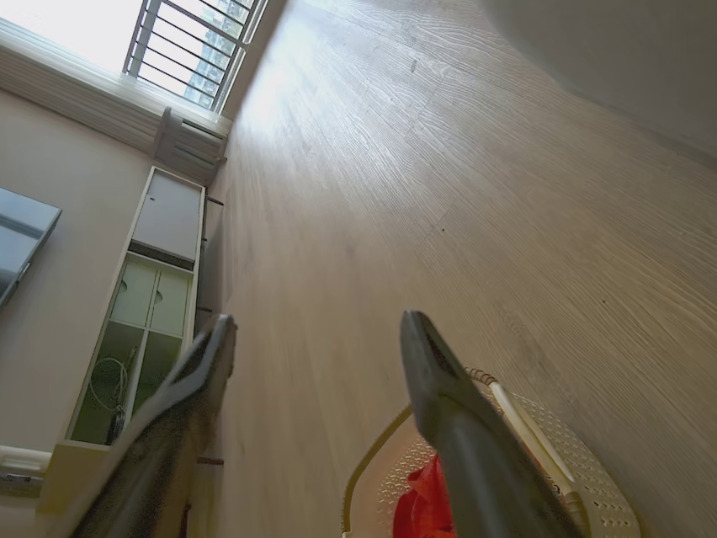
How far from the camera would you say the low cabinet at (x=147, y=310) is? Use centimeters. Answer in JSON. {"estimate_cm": 162.2}
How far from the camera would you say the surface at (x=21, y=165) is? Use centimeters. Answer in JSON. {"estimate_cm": 241.8}
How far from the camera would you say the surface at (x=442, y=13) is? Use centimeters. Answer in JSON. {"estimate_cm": 102.6}
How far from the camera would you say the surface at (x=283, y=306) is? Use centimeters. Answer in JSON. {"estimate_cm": 132.9}
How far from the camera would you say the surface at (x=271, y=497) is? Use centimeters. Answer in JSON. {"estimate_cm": 103.4}
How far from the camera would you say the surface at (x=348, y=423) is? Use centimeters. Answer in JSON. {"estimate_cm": 85.4}
